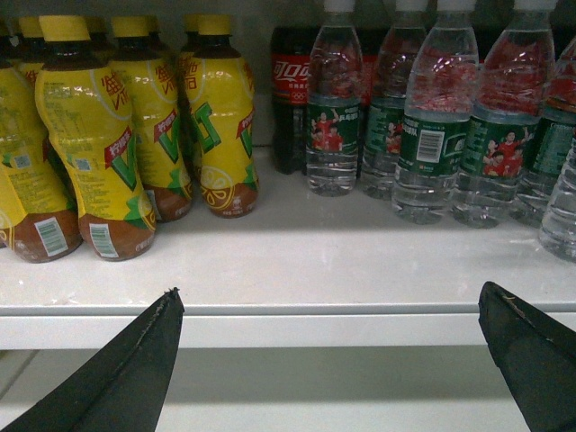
<question>Let me know the depth of the cola bottle at <290, 89>. Give it in m. Number only.</question>
<answer>0.452</answer>
<question>side-to-side offset of the cola bottle at <290, 89> from fingertips
Give it in m. Number only. Use signs: + is left.</question>
<answer>0.012</answer>
